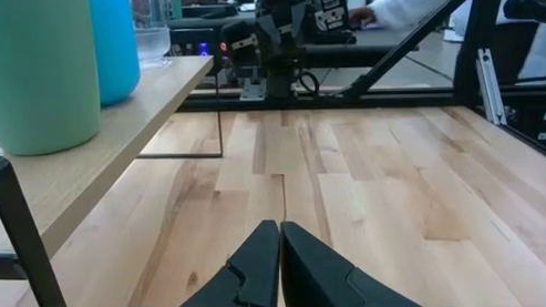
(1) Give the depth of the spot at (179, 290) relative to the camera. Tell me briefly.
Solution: Somewhere near 26.5 cm.
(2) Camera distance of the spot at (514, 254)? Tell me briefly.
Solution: Maybe 30.5 cm.
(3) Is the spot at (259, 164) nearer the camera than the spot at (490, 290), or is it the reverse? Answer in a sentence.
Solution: The spot at (490, 290) is in front.
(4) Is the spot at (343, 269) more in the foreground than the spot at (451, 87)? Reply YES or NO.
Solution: YES
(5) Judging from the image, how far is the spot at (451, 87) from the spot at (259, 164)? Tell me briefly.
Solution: roughly 49.0 cm
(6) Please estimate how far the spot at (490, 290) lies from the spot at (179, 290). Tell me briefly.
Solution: 23.0 cm or so.
